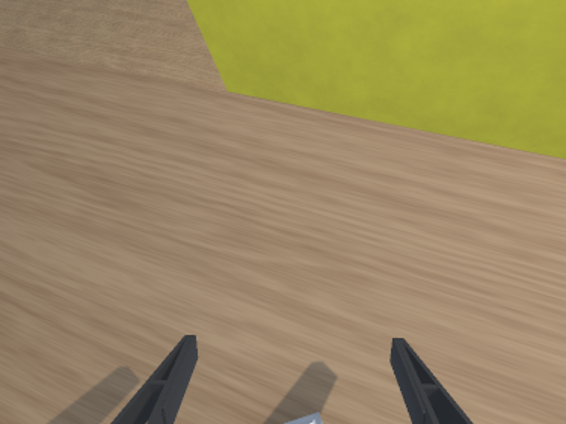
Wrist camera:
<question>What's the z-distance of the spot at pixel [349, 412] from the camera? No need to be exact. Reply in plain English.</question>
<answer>Around 159 mm.</answer>
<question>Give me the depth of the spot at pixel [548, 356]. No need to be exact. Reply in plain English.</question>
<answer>It's about 154 mm away.</answer>
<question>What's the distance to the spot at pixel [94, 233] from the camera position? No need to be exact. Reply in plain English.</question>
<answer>220 mm.</answer>
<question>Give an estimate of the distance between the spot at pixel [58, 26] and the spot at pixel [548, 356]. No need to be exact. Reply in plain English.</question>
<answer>Looks like 1865 mm.</answer>
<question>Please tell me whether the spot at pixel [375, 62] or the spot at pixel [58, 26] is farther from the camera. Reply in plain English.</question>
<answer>I'd go with the spot at pixel [58, 26].</answer>
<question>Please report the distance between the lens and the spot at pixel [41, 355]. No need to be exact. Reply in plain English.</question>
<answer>That's 195 mm.</answer>
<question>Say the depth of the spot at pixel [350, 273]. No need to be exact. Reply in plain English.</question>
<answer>Roughly 183 mm.</answer>
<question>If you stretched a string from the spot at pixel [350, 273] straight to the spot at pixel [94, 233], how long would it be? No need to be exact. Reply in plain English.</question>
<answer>154 mm</answer>
